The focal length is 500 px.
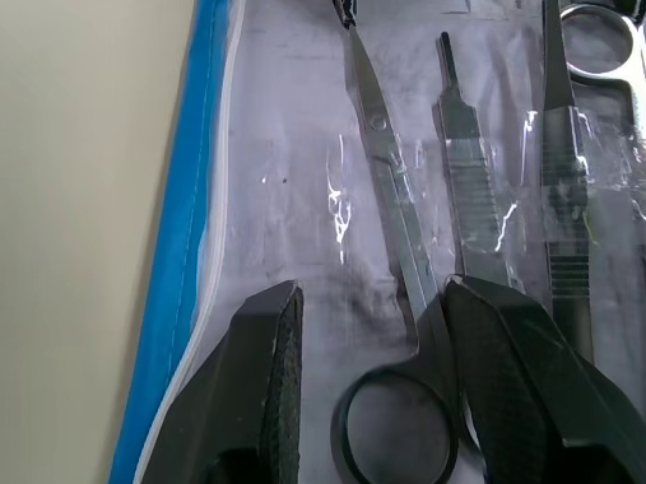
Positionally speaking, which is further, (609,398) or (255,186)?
(255,186)

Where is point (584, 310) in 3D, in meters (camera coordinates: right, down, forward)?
(0.053, 0.014, 0.100)

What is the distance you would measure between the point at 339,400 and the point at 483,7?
0.115 m

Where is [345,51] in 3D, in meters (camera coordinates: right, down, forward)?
(0.007, -0.053, 0.139)

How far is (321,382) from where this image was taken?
0.331 ft

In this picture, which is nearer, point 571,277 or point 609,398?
point 609,398

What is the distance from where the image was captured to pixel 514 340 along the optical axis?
0.226 feet

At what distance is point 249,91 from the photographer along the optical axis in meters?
0.133

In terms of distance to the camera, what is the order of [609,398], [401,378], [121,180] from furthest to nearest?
[121,180] → [401,378] → [609,398]

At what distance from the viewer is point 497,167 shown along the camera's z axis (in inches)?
4.51

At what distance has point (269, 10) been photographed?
0.467 ft

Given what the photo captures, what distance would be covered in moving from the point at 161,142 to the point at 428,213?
72 millimetres

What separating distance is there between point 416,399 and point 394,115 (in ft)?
0.222

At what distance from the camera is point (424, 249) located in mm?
108

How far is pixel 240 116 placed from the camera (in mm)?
131

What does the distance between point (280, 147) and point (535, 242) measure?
65 mm

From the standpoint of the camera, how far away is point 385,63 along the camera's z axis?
137 mm

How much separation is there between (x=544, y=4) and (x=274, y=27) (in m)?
0.075

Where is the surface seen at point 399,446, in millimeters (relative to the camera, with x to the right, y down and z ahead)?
(15, 39, 94)

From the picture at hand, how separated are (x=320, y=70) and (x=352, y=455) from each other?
0.097 metres

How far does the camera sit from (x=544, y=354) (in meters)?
0.066

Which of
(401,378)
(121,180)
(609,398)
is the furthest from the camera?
(121,180)

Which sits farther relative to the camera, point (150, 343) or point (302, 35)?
point (302, 35)
